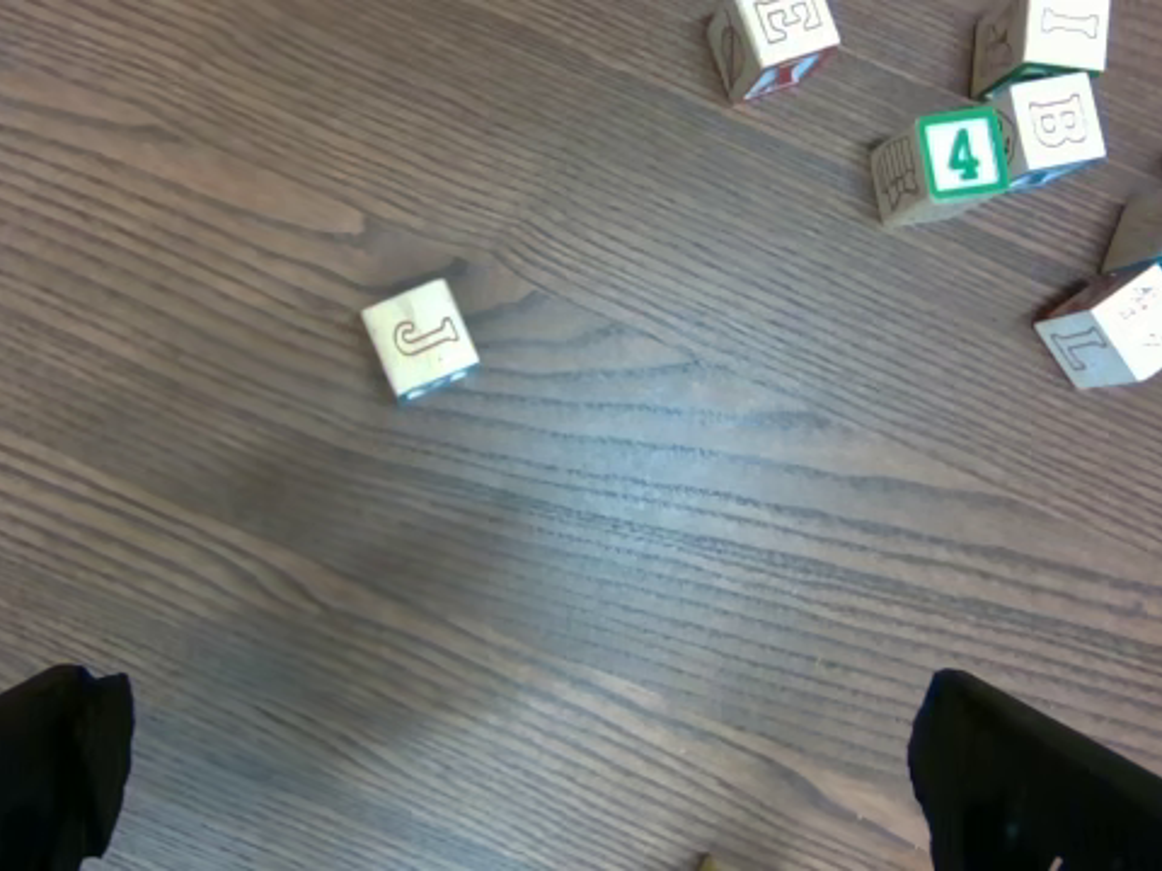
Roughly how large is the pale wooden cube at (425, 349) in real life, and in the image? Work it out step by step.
True size ≈ 3.2 cm
Edges: (402, 293), (440, 385)
Size in pixels = sqrt((440 - 402)^2 + (385 - 293)^2) = 100 px
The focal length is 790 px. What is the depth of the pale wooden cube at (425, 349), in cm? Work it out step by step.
Distance = focal length * true size / size in pixels = 790 * 3.2 / 100 = 25.3 cm
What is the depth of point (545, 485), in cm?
28.6
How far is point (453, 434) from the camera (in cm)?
28.5
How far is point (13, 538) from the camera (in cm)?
27.4
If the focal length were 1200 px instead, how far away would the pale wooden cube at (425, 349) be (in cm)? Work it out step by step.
Distance = focal length * true size / size in pixels = 1200 * 3.2 / 100 = 38.4 cm
